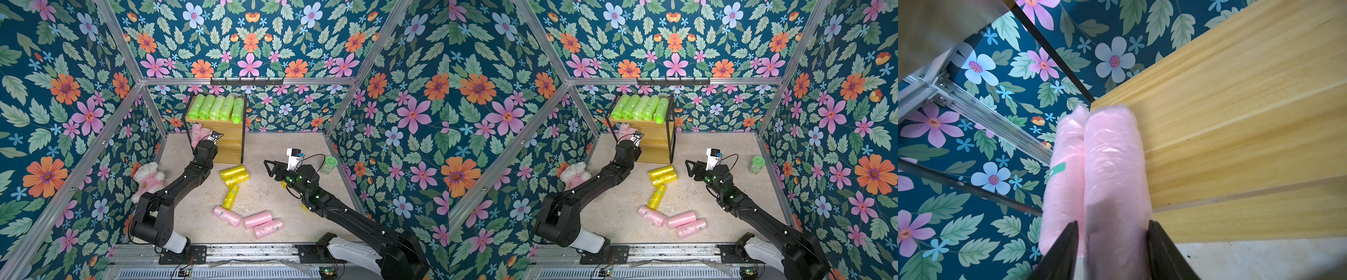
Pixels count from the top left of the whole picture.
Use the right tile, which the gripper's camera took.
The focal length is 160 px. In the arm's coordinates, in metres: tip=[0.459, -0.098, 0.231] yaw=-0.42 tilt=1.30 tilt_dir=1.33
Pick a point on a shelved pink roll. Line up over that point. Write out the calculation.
Shelved pink roll: at (1111, 158)
Going straight down, the gripper lands at: (1115, 229)
Gap right in the picture ~ 0.006 m (measured parallel to the ground, though from here the point appears left of the landing spot)
Gap up in the picture ~ 0.040 m
Picture right, in the arm's axes = (cos(yaw), sin(yaw)) = (cos(-0.42), sin(-0.42)) = (0.913, -0.408)
Picture up, in the arm's axes = (-sin(yaw), cos(yaw)) = (0.408, 0.913)
Move = gap right * picture right + gap up * picture up = 0.006 * (0.913, -0.408) + 0.040 * (0.408, 0.913) = (0.022, 0.034) m
Goal = tip + move = (0.459, -0.098) + (0.022, 0.034) = (0.481, -0.064) m
Length of the move = sqrt(0.022**2 + 0.034**2) = 0.040 m
Lined up already (within 0.02 m)? 0.040 >= 0.02, so no
